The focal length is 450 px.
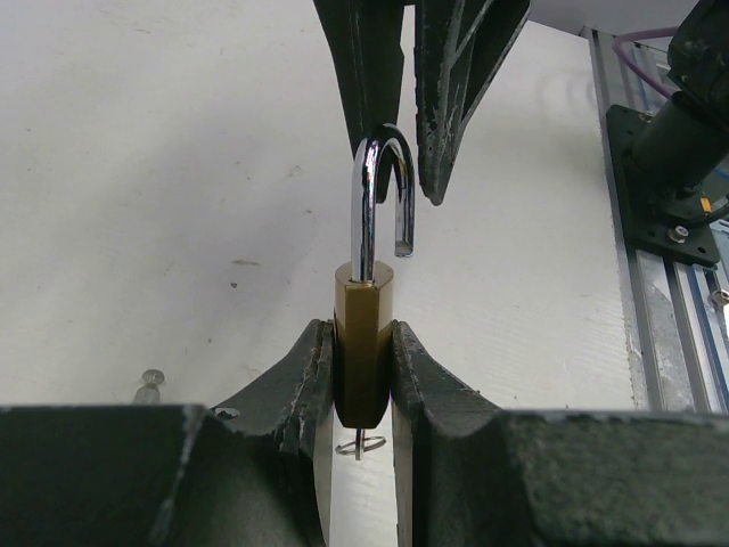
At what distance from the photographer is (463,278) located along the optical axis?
0.278 m

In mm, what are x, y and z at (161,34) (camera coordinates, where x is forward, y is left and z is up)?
(379, 175, 208)

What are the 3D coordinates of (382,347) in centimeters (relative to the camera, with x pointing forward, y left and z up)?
(11.9, -0.5, -1.8)

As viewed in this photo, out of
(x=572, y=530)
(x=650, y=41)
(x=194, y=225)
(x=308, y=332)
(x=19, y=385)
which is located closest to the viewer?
(x=572, y=530)

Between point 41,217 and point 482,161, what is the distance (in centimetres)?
30.1

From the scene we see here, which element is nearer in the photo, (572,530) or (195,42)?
(572,530)

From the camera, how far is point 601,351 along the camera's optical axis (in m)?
0.264

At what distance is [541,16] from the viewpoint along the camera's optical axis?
0.588m

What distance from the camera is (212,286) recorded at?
24.1 cm

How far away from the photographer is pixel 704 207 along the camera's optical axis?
35.8 centimetres

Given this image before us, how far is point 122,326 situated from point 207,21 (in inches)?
12.71

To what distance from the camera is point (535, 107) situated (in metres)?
0.424

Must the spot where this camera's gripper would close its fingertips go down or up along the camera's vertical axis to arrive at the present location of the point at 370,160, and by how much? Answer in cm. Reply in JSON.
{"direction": "up", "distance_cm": 5.0}

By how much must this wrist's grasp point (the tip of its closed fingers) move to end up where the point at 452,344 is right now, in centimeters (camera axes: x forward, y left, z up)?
(9.9, -4.9, -1.9)

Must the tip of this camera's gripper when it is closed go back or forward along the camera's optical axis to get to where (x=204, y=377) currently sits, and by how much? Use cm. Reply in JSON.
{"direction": "forward", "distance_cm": 6.2}

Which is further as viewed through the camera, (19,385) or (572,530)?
(19,385)

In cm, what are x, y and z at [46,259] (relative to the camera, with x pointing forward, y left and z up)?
(23.2, 16.8, 1.0)

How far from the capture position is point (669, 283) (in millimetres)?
317

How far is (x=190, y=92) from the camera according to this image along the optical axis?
0.338 meters

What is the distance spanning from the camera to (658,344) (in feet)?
0.920

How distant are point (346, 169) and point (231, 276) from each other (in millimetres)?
121

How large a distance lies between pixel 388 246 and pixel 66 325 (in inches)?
7.02

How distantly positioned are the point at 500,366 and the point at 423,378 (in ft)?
0.544

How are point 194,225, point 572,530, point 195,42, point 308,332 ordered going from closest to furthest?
1. point 572,530
2. point 308,332
3. point 194,225
4. point 195,42

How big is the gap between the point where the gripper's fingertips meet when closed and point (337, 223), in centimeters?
14.7

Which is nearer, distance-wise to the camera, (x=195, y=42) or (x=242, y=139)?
(x=242, y=139)

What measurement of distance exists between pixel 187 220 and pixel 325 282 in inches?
3.57
